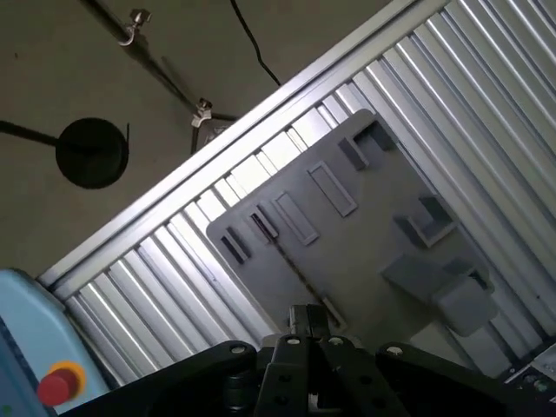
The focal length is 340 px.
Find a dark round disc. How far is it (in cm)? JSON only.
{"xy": [91, 148], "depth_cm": 112.6}
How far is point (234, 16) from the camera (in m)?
1.143
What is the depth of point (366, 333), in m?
0.349
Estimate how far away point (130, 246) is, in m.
0.353
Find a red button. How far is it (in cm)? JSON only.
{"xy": [58, 387], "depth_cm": 30.3}
